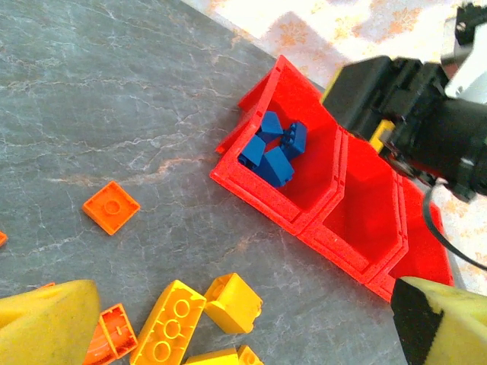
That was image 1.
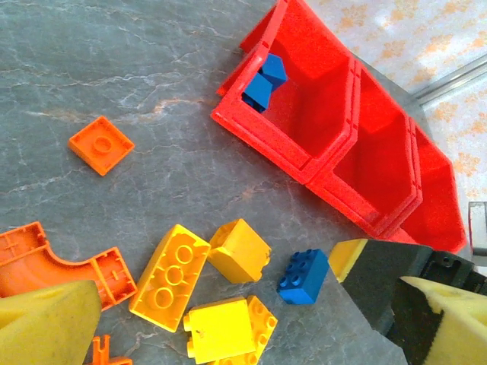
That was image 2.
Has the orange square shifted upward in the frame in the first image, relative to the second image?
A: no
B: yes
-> A
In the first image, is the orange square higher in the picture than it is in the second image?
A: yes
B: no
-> B
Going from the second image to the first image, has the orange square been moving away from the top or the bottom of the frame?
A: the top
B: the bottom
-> A
